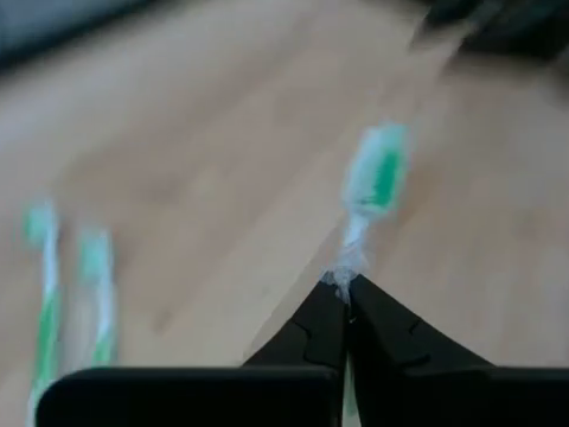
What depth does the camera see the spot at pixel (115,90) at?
0.342 metres
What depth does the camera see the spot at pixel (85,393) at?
0.036 metres
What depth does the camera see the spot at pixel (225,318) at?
0.236 metres
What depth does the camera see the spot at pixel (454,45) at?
0.476 metres
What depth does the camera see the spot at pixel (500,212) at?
0.319 metres
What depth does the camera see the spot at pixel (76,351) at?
0.215 metres
